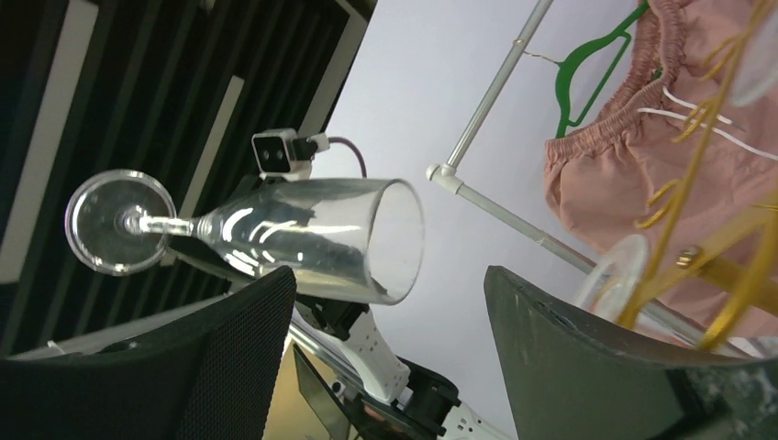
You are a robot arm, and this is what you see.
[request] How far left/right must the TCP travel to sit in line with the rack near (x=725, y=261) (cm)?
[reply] 11.2 cm to the right
